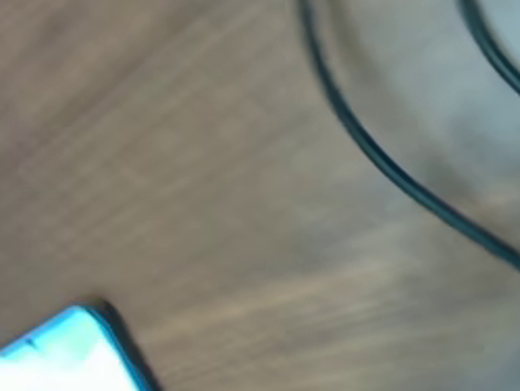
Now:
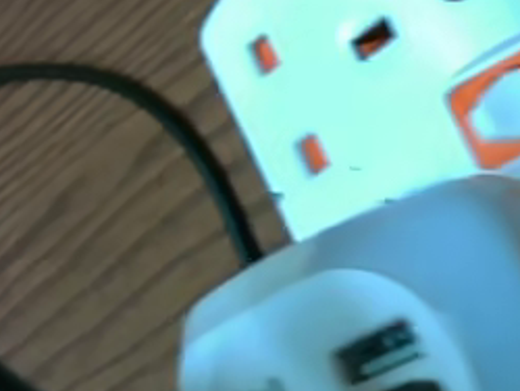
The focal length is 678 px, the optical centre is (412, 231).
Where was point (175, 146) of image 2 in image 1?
out of view
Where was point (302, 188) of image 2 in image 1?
out of view
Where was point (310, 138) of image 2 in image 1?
out of view
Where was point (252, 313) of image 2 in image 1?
out of view
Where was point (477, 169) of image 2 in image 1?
out of view
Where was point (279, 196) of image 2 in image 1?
out of view
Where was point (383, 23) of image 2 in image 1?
out of view
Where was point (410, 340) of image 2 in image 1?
out of view
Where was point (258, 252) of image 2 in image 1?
out of view
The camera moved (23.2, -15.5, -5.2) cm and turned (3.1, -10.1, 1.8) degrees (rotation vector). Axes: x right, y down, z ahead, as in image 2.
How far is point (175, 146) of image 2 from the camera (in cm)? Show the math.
Match in image 1: out of view, so can't triangulate
Estimated depth ~ 18.0 cm
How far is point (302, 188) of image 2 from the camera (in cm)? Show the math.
Match in image 1: out of view, so can't triangulate
Estimated depth ~ 13.1 cm
